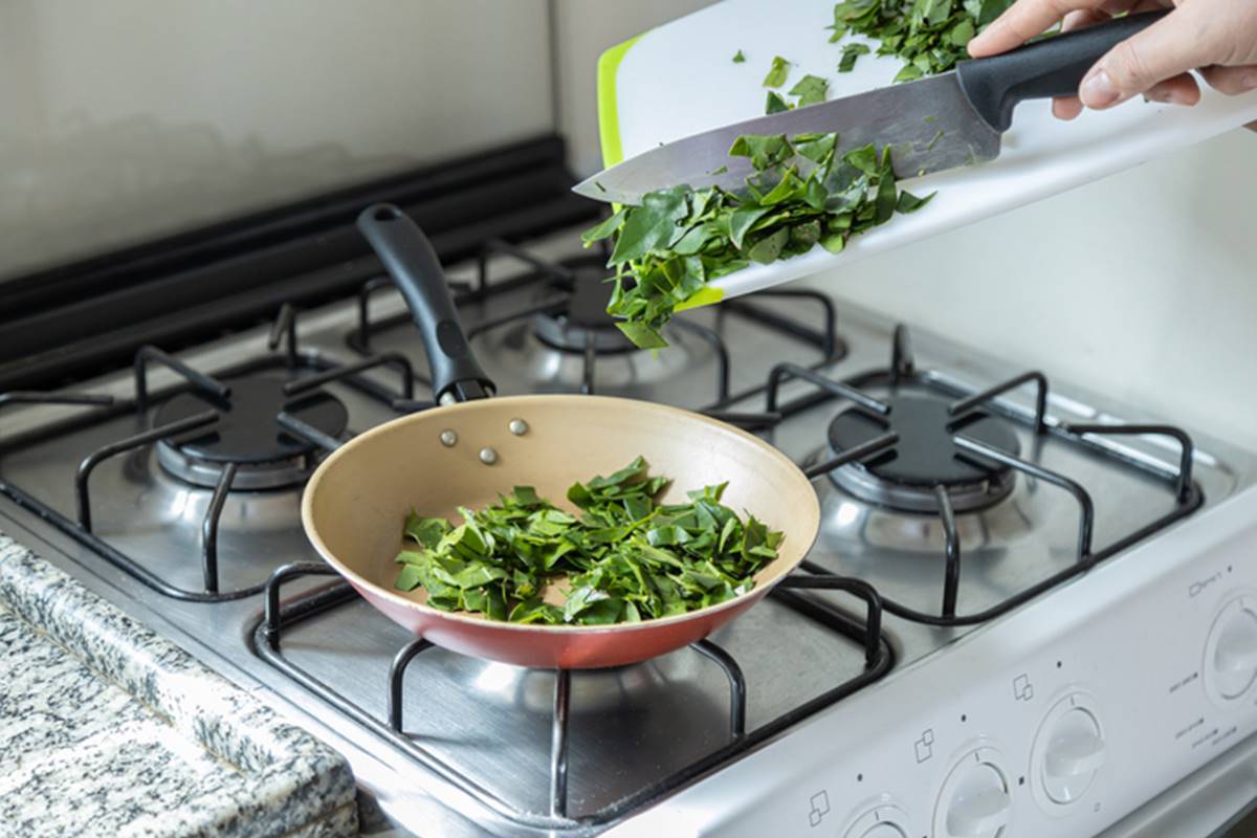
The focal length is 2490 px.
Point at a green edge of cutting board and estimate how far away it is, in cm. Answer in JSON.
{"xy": [614, 138], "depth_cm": 131.8}
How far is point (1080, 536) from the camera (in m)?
1.226
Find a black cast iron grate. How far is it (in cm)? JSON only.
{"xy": [561, 692], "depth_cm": 106.7}
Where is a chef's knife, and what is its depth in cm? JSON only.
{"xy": [885, 117], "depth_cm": 117.1}
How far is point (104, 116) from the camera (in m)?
1.405
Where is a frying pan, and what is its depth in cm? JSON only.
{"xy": [524, 456], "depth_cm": 121.9}
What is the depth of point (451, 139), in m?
1.589
